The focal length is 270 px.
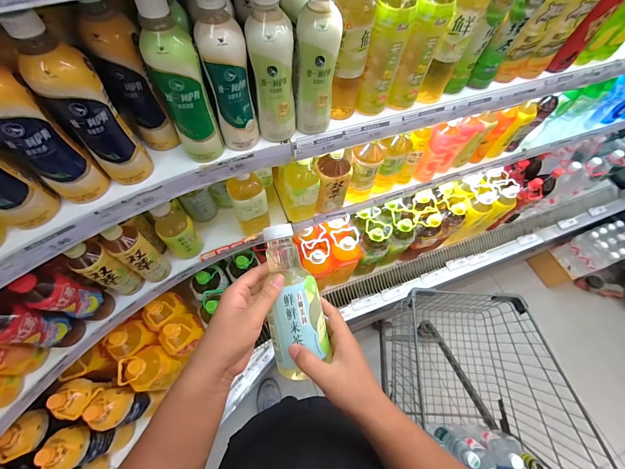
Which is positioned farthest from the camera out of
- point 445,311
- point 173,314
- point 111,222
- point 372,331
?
point 372,331

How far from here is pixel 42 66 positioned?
0.911ft

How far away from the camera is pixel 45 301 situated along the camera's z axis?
47.2 cm

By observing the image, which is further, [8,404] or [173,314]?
[173,314]

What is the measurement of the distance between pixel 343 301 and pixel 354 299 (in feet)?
0.16

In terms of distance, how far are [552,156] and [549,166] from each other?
0.163 ft

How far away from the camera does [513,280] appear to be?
1.58m

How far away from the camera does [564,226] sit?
1291 millimetres

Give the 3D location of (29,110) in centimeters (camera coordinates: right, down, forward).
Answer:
(-30.6, -13.5, 29.7)

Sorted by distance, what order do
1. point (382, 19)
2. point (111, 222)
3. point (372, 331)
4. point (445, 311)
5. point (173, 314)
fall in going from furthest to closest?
1. point (372, 331)
2. point (445, 311)
3. point (173, 314)
4. point (111, 222)
5. point (382, 19)

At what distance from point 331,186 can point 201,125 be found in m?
0.34

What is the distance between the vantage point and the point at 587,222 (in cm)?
133.6

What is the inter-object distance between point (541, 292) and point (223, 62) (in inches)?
77.37

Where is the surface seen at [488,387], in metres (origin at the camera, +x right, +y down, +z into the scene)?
(0.628, 0.547, 0.980)

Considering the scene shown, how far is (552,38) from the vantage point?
0.54 metres

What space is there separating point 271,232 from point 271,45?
0.23 meters

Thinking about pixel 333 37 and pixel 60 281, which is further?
pixel 60 281

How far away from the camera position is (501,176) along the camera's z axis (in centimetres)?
104.5

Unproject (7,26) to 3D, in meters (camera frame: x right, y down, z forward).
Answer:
(-0.279, -0.190, 0.251)

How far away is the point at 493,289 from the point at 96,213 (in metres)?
1.88

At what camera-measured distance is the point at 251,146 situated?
18.61 inches

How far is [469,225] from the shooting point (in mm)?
1066

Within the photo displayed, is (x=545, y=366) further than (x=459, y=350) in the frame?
No
